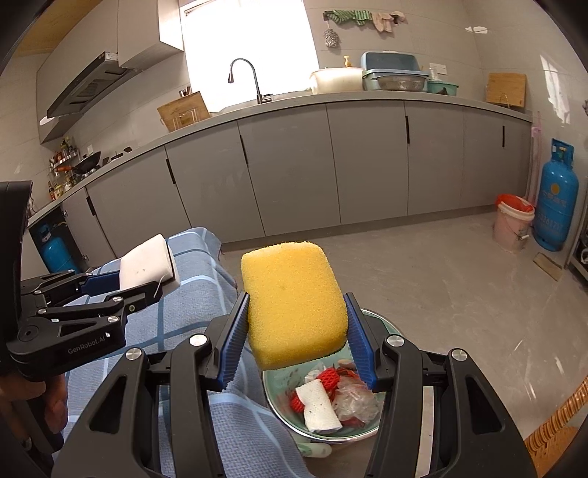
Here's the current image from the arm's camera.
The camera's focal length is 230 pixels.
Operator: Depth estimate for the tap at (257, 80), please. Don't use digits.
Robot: One hundred sixteen centimetres
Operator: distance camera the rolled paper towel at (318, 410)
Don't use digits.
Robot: Twenty-nine centimetres
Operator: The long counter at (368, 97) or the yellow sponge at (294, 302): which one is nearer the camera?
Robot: The yellow sponge
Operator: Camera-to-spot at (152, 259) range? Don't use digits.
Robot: Seventeen centimetres
